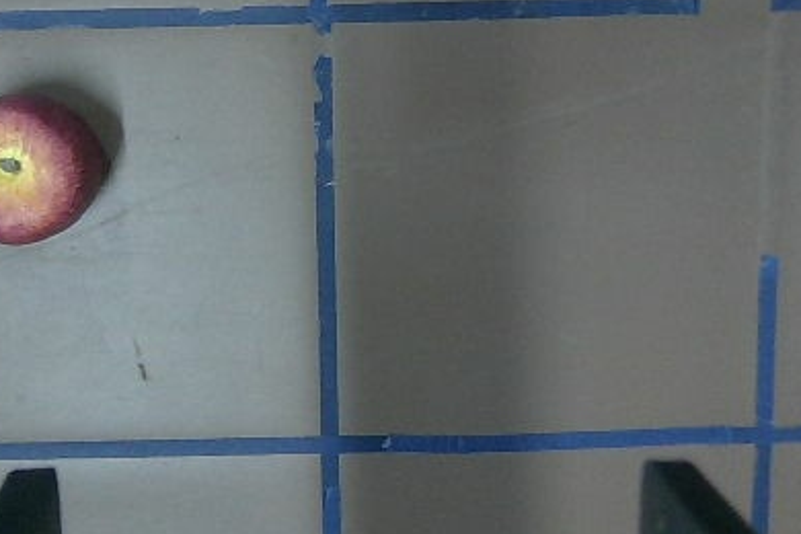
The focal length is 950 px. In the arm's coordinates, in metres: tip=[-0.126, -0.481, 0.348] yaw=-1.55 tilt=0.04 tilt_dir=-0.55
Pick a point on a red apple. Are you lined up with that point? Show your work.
Red apple: at (25, 165)
Going straight down, the gripper lands at: (283, 201)
Gap right in the image ≈ -0.122 m
Gap up in the image ≈ 0.028 m
Image right, in the arm's axes = (cos(yaw), sin(yaw)) = (cos(-1.55), sin(-1.55)) = (0.021, -1.000)
Image up, in the arm's axes = (-sin(yaw), cos(yaw)) = (1.000, 0.021)
Move = gap right * image right + gap up * image up = -0.122 * (0.021, -1.000) + 0.028 * (1.000, 0.021) = (0.025, 0.123) m
New position = tip + move = (-0.126, -0.481) + (0.025, 0.123) = (-0.101, -0.358) m
Length of the move = sqrt(0.025^2 + 0.123^2) = 0.126 m
Lined up (within 0.02 m)? 0.126 >= 0.02, so no
